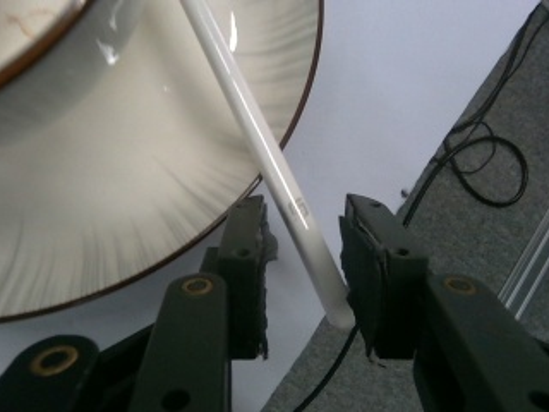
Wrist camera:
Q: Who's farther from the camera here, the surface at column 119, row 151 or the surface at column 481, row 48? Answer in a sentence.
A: It would be the surface at column 481, row 48.
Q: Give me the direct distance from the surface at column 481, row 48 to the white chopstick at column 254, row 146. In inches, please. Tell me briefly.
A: Roughly 4.8 in in a straight line.
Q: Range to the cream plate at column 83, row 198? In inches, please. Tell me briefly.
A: About 4.5 in from the camera.
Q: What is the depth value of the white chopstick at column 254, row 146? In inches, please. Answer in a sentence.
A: The depth is 4.4 in.
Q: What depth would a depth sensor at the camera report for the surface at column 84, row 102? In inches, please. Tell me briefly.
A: Looks like 4.6 in.
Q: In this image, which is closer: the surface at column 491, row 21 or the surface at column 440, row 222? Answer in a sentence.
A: Pretty sure it's the surface at column 491, row 21.
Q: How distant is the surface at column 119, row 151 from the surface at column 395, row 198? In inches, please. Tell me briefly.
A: approx 4.1 in
